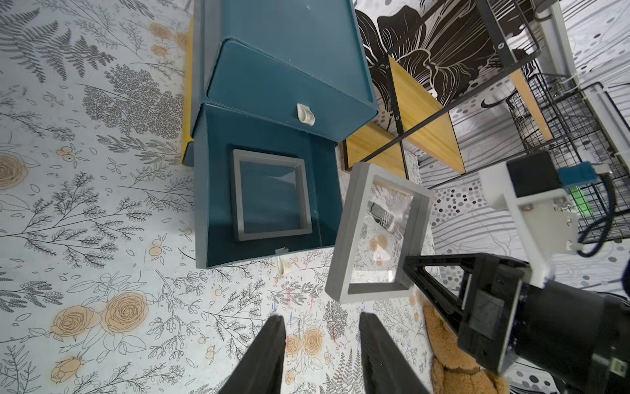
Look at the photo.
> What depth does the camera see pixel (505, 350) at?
~0.144 m
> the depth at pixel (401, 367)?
~0.063 m
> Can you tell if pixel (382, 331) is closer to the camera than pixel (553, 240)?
yes
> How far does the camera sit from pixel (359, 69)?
~0.286 m
